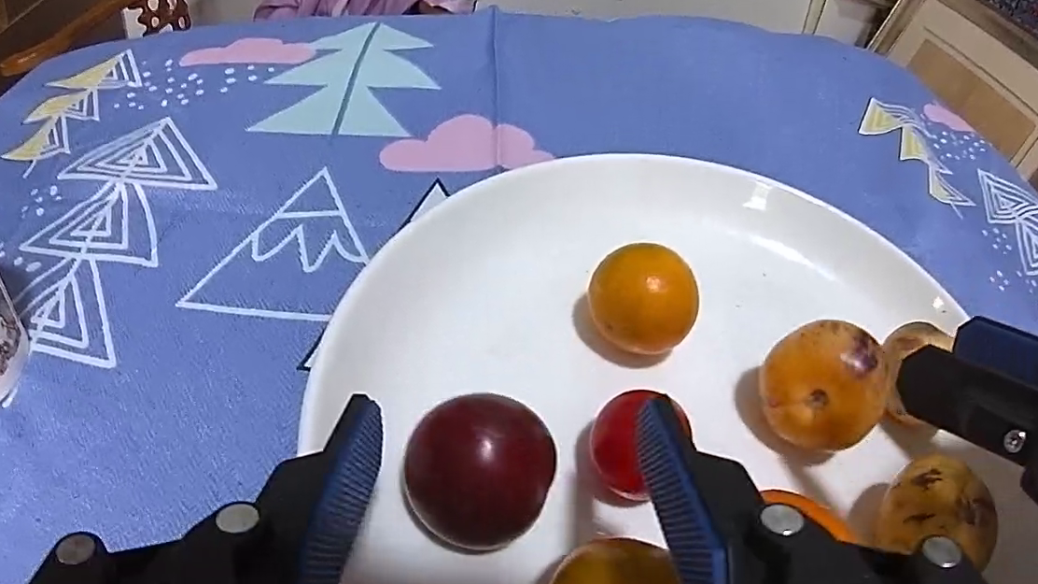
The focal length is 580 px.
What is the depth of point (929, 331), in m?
0.177
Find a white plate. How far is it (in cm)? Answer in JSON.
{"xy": [519, 258], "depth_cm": 21.3}
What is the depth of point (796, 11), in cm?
123.9
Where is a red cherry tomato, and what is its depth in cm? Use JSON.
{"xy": [614, 444], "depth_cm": 14.5}
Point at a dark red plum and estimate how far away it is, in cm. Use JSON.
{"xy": [479, 472], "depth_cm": 12.5}
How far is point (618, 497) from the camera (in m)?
0.161
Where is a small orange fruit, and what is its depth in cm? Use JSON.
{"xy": [642, 297], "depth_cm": 17.7}
